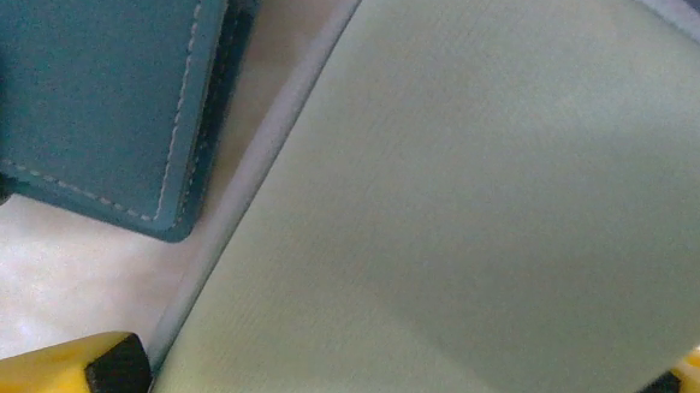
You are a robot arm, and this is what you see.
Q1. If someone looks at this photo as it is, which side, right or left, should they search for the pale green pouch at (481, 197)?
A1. right

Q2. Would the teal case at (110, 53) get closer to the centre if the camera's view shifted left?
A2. yes

